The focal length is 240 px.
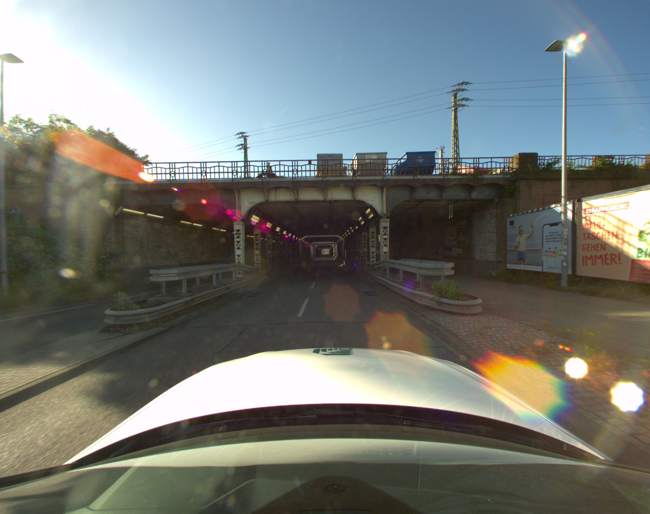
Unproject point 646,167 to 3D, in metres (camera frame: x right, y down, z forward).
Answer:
(16.68, -4.60, 12.79)

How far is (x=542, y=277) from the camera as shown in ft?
32.9

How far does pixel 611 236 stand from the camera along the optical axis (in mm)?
7654

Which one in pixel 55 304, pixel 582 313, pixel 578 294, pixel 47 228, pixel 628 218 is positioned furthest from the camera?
pixel 47 228

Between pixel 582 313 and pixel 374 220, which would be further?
pixel 374 220

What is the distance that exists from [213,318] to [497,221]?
1420 centimetres

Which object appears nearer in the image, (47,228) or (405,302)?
(405,302)

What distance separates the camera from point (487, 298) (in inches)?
305

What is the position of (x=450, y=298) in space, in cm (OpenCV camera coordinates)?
(278, 97, 560)

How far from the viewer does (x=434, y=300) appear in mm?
6120

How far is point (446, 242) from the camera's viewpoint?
60.4 feet

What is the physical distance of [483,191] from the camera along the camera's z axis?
43.6ft

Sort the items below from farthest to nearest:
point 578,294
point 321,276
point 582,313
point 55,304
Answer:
1. point 321,276
2. point 55,304
3. point 578,294
4. point 582,313

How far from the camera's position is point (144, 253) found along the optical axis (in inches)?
567

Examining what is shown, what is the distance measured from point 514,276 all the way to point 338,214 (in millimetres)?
11389

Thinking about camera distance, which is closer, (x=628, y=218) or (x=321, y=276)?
(x=628, y=218)

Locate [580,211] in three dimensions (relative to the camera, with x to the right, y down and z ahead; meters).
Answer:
(8.83, -1.52, 8.57)

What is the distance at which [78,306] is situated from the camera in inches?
353

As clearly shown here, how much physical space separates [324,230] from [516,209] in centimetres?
2099

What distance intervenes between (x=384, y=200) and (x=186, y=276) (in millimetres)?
9885

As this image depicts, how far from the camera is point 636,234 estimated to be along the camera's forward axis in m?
7.00

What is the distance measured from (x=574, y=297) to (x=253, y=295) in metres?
11.6

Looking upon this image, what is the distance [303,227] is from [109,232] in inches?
662
